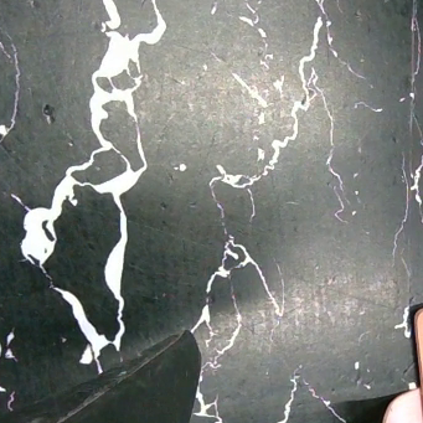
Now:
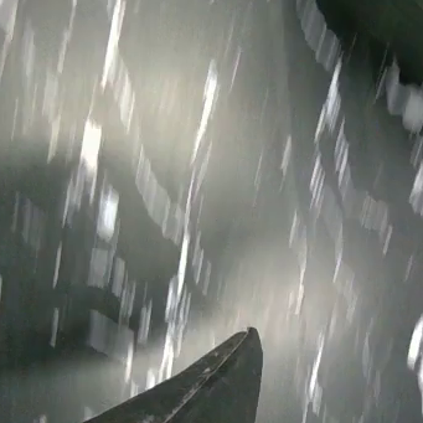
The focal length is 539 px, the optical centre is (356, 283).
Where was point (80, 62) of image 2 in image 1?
out of view
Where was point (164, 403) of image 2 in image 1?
on the gripper
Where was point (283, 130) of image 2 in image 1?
out of view
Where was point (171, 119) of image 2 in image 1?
out of view
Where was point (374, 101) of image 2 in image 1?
out of view
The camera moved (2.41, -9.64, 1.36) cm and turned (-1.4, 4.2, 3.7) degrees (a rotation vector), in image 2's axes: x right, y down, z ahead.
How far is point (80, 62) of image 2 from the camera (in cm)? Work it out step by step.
In image 1: out of view, so can't triangulate
Depth by eye: about 17.3 cm
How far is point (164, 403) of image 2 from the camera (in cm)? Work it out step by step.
In image 1: it moves with the camera, so can't triangulate
Depth by eye: about 9.5 cm
